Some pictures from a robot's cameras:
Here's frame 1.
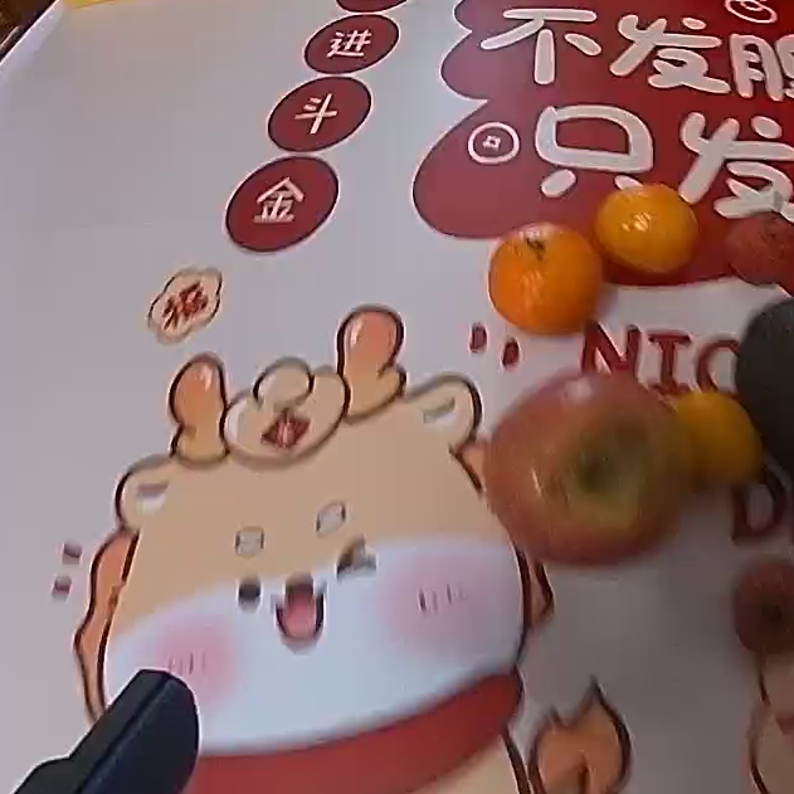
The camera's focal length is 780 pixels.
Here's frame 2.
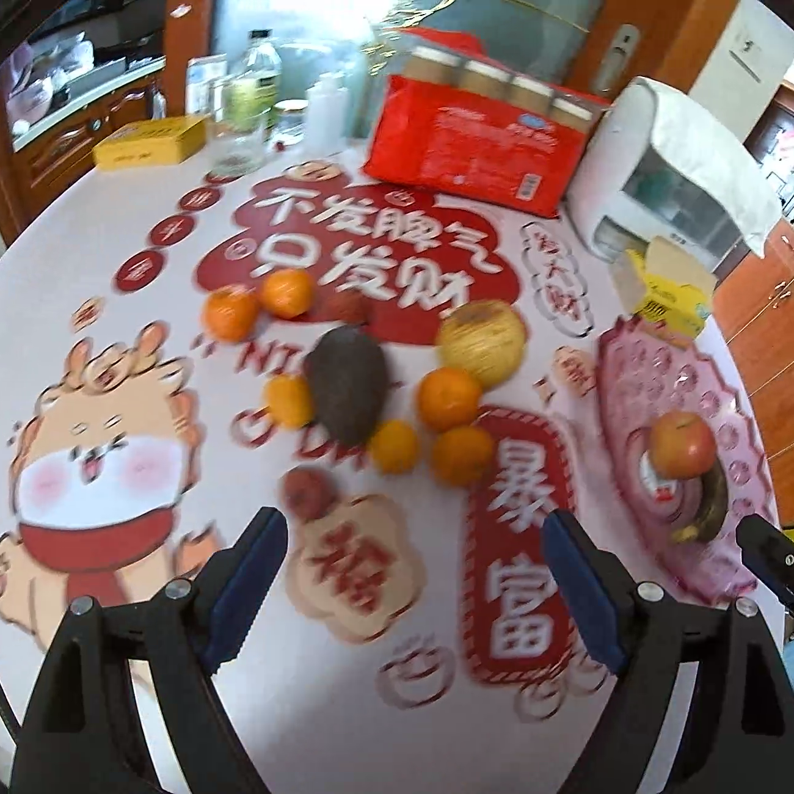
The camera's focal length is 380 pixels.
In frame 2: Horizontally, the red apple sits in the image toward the right.
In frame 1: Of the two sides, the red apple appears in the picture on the right.
